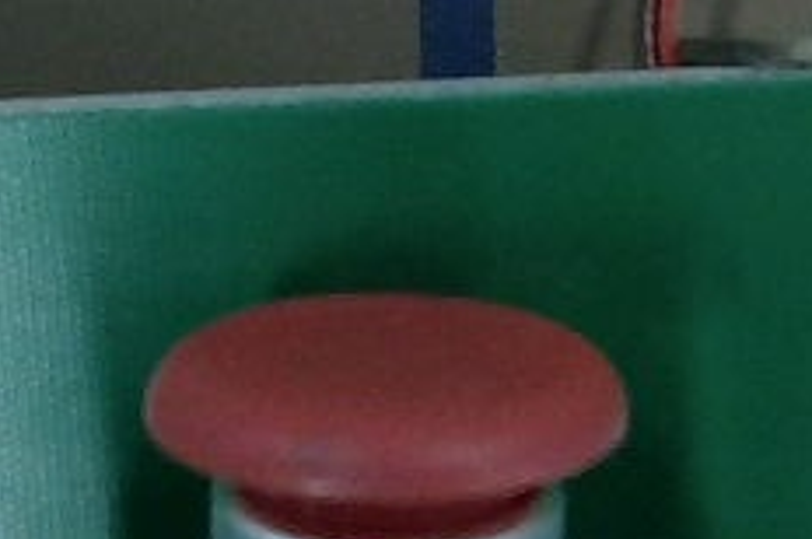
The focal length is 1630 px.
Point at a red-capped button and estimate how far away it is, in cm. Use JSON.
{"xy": [365, 418], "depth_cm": 13.5}
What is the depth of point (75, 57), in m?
0.23
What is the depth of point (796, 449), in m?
0.16
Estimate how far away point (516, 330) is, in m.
0.15
